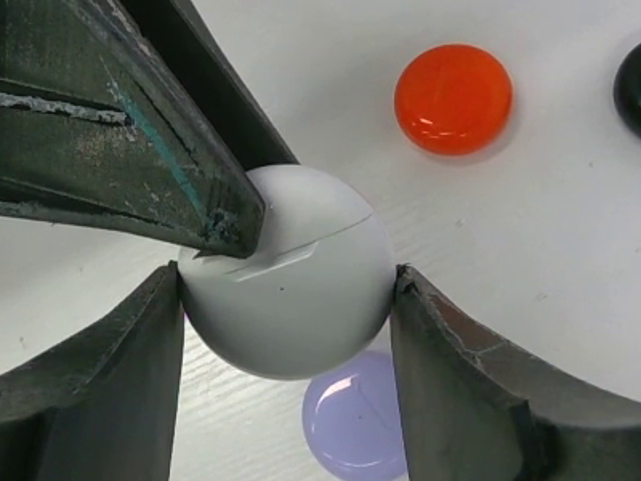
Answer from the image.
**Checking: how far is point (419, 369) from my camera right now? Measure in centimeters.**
11.0 cm

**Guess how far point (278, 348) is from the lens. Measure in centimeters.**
13.6 cm

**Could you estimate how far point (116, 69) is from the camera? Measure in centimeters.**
11.6 cm

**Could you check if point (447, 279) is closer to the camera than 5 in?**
no

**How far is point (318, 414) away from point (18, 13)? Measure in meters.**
0.174 m

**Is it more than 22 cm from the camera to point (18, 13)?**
no

